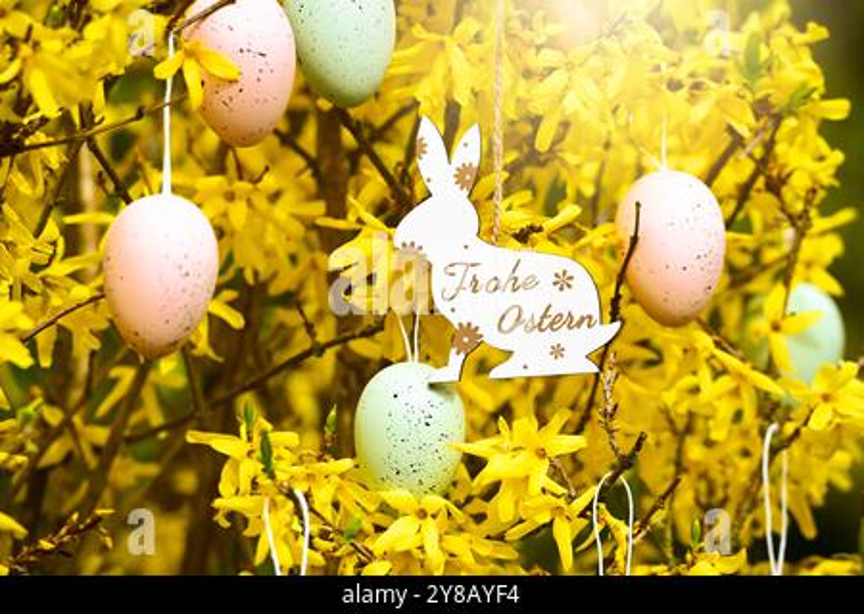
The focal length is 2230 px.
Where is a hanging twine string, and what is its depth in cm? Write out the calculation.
Location: (168, 127)
Edge pixels: (164, 192), (171, 33)
Apparent size = √((171 - 164)² + (192 - 33)²) = 159 px
Physical size ≈ 5.6 cm
Distance = focal length × physical size / apparent size = 2230 × 5.6 / 159 = 78.5 cm
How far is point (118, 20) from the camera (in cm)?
77.0
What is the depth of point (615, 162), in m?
1.05
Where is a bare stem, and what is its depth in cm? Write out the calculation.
Location: (613, 317)
Edge pixels: (582, 430), (640, 204)
Apparent size = √((640 - 582)² + (430 - 204)²) = 233 px
Physical size ≈ 8.9 cm
Distance = focal length × physical size / apparent size = 2230 × 8.9 / 233 = 85.2 cm
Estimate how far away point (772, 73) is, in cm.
95.6
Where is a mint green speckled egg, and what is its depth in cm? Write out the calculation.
Location: (409, 430)
Edge pixels: (404, 363), (415, 494)
Apparent size = √((415 - 404)² + (494 - 363)²) = 131 px
Physical size ≈ 4.8 cm
Distance = focal length × physical size / apparent size = 2230 × 4.8 / 131 = 81.7 cm
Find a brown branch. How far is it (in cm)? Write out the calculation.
Location: (262, 378)
Edge pixels: (127, 442), (383, 321)
Apparent size = √((383 - 127)² + (442 - 321)²) = 283 px
Physical size ≈ 11.8 cm
Distance = focal length × physical size / apparent size = 2230 × 11.8 / 283 = 93.0 cm
